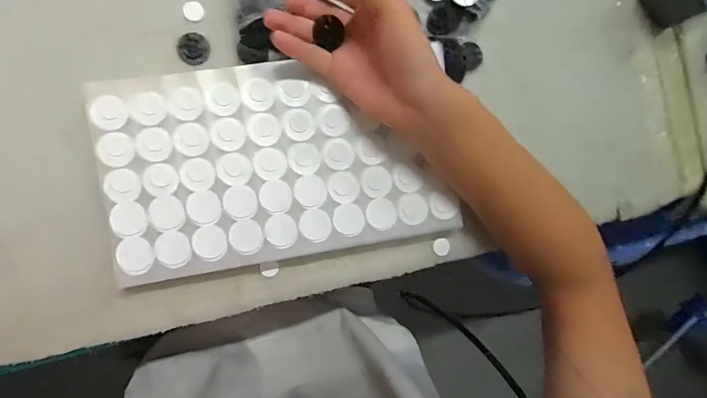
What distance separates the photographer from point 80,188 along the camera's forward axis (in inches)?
13.91

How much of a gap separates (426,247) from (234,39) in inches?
9.95

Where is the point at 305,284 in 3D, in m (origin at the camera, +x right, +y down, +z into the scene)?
(-0.043, 0.077, 0.374)

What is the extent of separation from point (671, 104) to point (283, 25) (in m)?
0.41

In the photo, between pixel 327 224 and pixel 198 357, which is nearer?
pixel 327 224

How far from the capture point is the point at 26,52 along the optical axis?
339 mm

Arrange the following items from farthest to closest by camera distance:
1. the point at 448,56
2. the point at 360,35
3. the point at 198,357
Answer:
the point at 198,357 > the point at 448,56 > the point at 360,35

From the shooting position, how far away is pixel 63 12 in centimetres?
34.4

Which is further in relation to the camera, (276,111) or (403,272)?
(403,272)

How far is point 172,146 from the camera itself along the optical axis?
33.7 cm

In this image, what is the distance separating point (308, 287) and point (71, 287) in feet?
0.65

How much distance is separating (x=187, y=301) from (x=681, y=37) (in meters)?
0.54

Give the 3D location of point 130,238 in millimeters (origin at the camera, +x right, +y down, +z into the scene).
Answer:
(-176, 31, 331)

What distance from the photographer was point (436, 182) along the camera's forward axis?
36.3 centimetres

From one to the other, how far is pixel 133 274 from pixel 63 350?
3.84 inches

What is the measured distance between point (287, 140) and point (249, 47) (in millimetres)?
88

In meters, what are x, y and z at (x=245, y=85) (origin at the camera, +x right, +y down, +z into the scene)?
(-0.089, -0.094, 0.344)

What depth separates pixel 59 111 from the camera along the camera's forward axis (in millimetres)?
346

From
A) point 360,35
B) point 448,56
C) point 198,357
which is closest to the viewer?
point 360,35

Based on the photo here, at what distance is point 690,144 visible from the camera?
436 millimetres

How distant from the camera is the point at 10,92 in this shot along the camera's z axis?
33.9 cm

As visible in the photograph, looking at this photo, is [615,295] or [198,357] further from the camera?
[198,357]

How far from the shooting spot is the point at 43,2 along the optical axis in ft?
1.12
